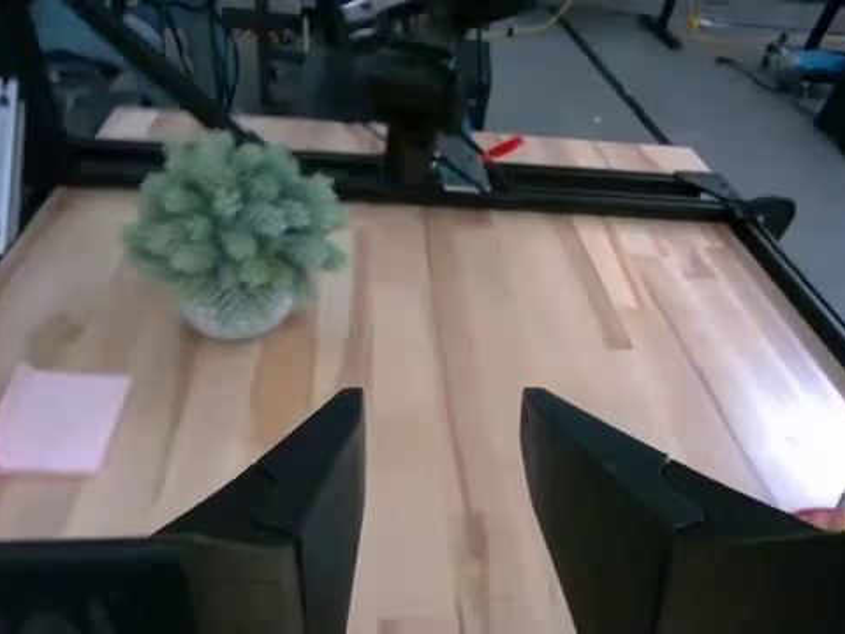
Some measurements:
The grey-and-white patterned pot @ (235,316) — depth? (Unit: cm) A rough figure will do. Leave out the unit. 40
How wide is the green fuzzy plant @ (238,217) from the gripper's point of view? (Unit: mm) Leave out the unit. 135
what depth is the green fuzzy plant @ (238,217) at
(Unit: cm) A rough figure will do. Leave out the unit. 37
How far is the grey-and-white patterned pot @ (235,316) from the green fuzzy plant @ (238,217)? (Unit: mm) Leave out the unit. 72
